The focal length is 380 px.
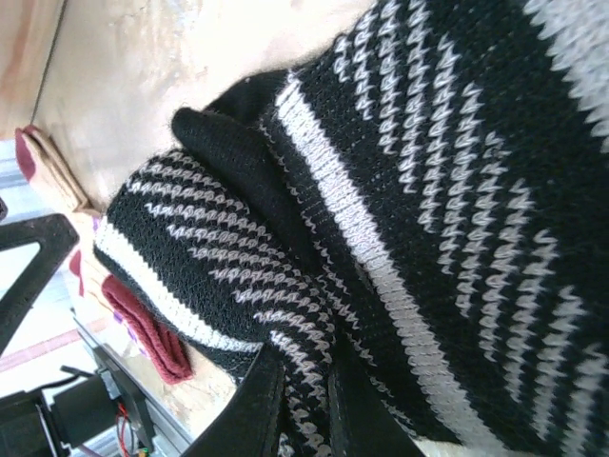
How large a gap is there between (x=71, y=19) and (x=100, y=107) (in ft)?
0.157

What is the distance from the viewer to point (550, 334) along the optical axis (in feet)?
0.193

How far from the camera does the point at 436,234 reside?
6.8cm

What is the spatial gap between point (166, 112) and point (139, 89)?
25mm

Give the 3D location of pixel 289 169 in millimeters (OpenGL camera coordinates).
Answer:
(-3, 13, -89)

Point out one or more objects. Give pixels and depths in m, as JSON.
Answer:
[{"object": "black sock", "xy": [381, 239], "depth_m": 0.076}]

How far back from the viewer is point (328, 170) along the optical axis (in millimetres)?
81

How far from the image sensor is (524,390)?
0.065m

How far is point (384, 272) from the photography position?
0.257 feet

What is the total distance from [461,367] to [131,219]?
76mm

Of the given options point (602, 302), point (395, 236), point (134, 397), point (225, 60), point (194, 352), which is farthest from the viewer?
point (134, 397)

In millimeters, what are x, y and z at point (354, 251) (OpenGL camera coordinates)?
(11, -6, -82)

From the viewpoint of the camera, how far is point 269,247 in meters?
0.087

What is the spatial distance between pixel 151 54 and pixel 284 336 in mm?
123

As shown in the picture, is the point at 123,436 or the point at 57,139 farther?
the point at 123,436

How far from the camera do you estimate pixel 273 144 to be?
0.297 ft

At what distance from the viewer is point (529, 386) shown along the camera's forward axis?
6.4 centimetres

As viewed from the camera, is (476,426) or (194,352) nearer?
(476,426)
